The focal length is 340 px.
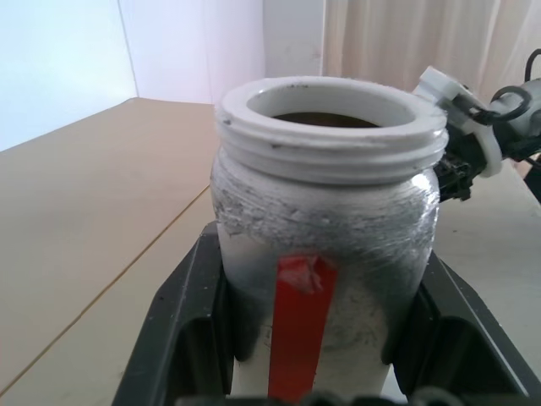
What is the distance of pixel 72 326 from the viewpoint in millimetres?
231

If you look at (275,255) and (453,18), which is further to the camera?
(453,18)

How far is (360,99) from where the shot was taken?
0.214ft

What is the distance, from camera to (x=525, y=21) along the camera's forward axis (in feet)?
3.065

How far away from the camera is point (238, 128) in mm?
53

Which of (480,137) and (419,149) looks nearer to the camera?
(419,149)

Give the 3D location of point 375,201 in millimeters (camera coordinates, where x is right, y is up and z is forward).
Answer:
(17, 0, 53)

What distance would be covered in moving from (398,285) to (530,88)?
31.4 centimetres

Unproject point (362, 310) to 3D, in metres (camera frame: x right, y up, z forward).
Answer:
(0.016, -0.019, 0.059)

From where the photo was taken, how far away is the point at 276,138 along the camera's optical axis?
5.1 centimetres

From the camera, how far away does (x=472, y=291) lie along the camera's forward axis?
65mm

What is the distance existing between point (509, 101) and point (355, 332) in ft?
0.977

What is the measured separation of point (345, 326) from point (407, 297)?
0.53 inches

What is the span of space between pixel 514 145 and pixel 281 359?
0.310m

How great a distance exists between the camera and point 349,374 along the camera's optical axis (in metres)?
0.068

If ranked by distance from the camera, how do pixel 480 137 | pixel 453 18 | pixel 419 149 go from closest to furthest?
1. pixel 419 149
2. pixel 480 137
3. pixel 453 18

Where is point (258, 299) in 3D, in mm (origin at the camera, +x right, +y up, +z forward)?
(-2, -18, 62)

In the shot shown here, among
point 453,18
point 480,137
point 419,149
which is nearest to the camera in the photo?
point 419,149

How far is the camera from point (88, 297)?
0.829 ft

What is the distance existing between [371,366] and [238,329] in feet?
0.094

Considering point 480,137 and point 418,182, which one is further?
point 480,137

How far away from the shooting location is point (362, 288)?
0.057 metres
